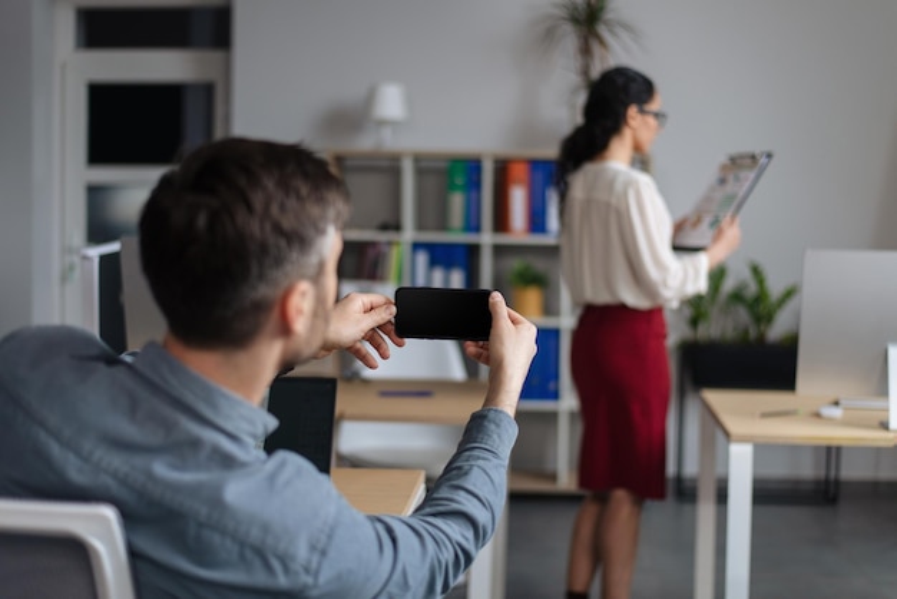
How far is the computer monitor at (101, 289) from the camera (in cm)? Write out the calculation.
Opposite edges: (112, 241), (118, 353)
Actual span ≈ 25.8 cm
Span in the image = √((118 - 112)² + (353 - 241)²) = 112 px
Focal length ≈ 1190 px
Depth = focal length × actual span / span in the image = 1190 × 25.8 / 112 = 274.1 cm
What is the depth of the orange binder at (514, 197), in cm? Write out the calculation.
Opposite edges: (514, 159), (514, 234)
Actual span ≈ 34.8 cm
Span in the image = 234 - 159 = 75 px
Depth = focal length × actual span / span in the image = 1190 × 34.8 / 75 = 552.2 cm
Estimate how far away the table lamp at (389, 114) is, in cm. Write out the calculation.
Opposite edges: (387, 81), (387, 147)
Actual span ≈ 30.8 cm
Span in the image = 147 - 81 = 66 px
Depth = focal length × actual span / span in the image = 1190 × 30.8 / 66 = 555.3 cm
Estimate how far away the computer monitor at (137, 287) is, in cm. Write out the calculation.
Opposite edges: (131, 236), (141, 347)
Actual span ≈ 27.8 cm
Span in the image = √((141 - 131)² + (347 - 236)²) = 111 px
Depth = focal length × actual span / span in the image = 1190 × 27.8 / 111 = 298.0 cm
